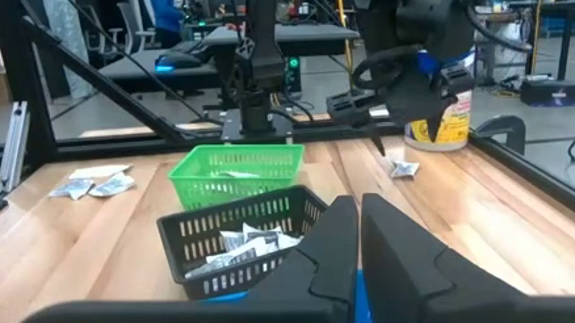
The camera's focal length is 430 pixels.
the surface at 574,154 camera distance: 2327 millimeters
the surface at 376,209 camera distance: 92 millimeters
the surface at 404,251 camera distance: 72 millimeters
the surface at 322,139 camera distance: 773 millimeters
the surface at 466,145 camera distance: 703 millimeters
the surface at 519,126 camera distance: 697 millimeters
